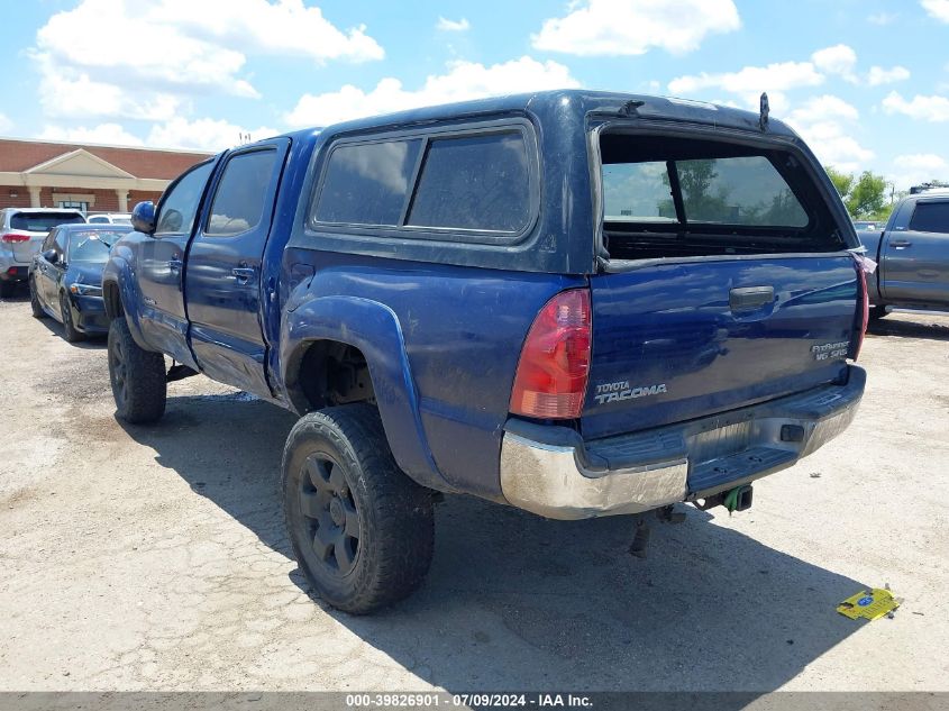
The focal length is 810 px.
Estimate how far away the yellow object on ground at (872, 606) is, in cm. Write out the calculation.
Edges: (837, 612), (897, 597)
True size ≈ 27.4 cm
Size in pixels = √((897 - 837)² + (612 - 597)²) = 62 px
Distance = focal length · true size / size in pixels = 810 · 27.4 / 62 = 358.0 cm
